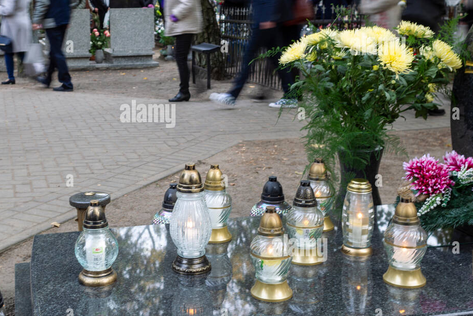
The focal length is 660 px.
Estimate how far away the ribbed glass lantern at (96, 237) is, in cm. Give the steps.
Endpoints: (96, 199), (96, 286)
Actual size ≈ 39.3 cm
Apparent size = 286 - 199 = 87 px
Distance from the camera = focal length · actual size / apparent size = 660 · 39.3 / 87 = 298.1 cm
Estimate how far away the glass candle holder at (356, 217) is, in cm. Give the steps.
Endpoints: (358, 178), (358, 256)
Actual size ≈ 38.7 cm
Apparent size = 256 - 178 = 78 px
Distance from the camera = focal length · actual size / apparent size = 660 · 38.7 / 78 = 327.5 cm
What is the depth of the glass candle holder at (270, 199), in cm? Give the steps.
Endpoints: (275, 176), (251, 216)
Actual size ≈ 28.2 cm
Apparent size = √((275 - 251)² + (216 - 176)²) = 47 px
Distance from the camera = focal length · actual size / apparent size = 660 · 28.2 / 47 = 396.0 cm
